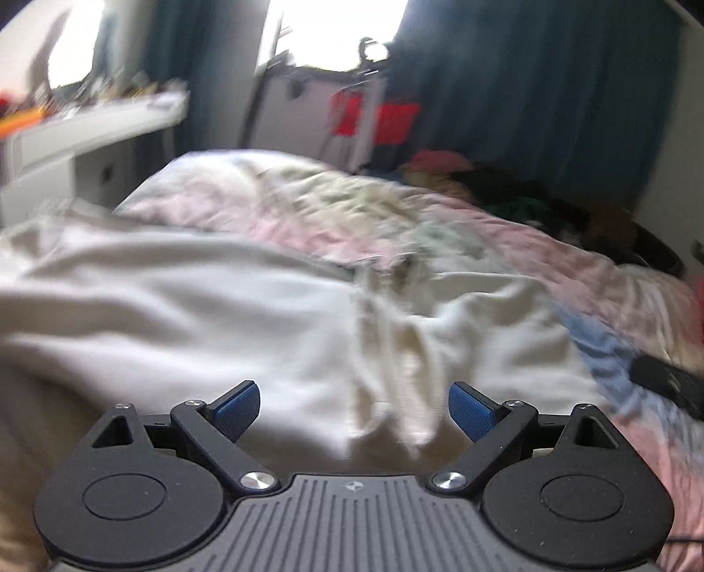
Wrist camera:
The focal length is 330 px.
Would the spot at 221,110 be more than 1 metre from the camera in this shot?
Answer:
Yes
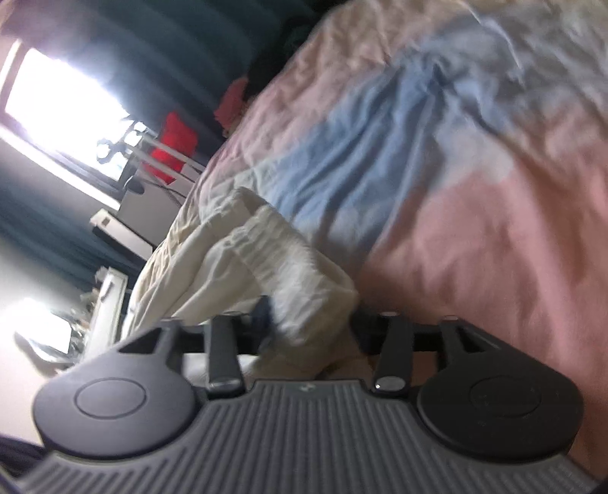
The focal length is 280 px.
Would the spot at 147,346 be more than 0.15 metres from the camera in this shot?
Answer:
No
